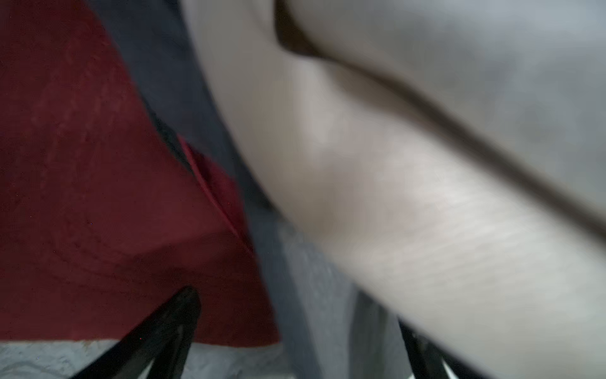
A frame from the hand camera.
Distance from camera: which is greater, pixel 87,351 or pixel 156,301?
The farther one is pixel 87,351.

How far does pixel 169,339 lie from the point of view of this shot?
It's roughly 3.2 inches from the lens.

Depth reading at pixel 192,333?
Its depth is about 3.7 inches.

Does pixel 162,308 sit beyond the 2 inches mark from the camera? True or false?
True.

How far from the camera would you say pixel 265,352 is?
The depth is 4.8 inches.

